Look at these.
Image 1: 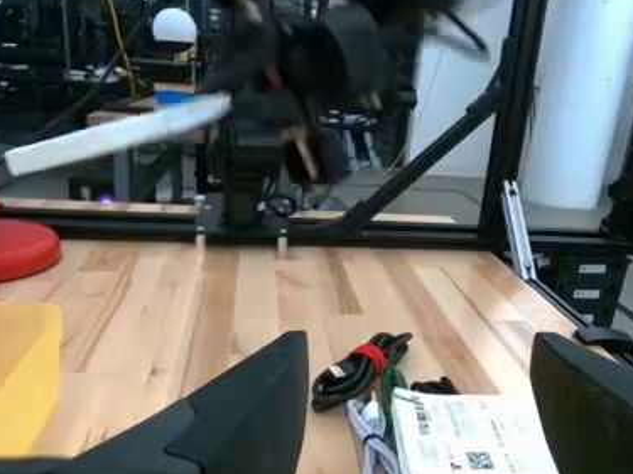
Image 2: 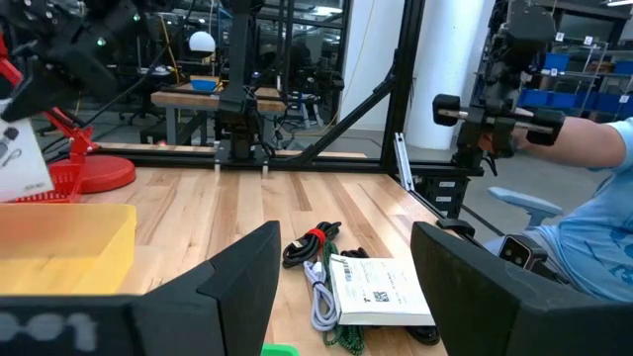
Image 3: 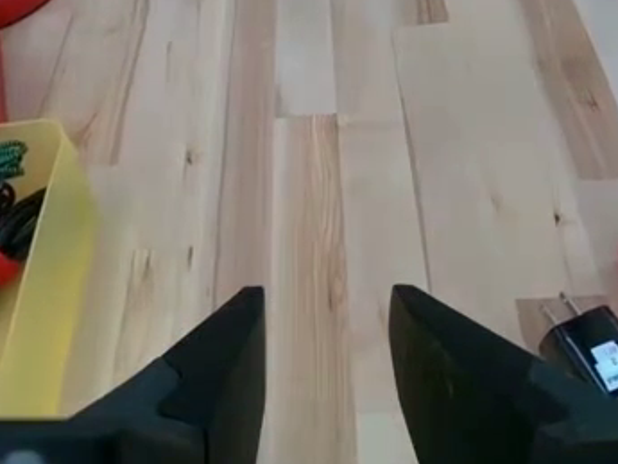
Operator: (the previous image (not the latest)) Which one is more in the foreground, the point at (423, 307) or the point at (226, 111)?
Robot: the point at (423, 307)
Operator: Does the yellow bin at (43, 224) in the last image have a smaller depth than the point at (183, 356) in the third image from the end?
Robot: yes
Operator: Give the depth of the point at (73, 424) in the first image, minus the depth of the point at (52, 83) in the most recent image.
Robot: -2.8 inches
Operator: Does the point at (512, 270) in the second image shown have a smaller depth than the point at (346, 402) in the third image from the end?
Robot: yes
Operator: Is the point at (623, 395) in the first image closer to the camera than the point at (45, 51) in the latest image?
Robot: yes
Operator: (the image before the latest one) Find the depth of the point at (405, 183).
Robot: 29.3 inches
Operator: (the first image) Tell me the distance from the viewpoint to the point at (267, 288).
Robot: 24.5 inches
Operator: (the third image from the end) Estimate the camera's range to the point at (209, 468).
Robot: 2.4 inches
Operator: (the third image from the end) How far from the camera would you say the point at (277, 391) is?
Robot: 3.3 inches
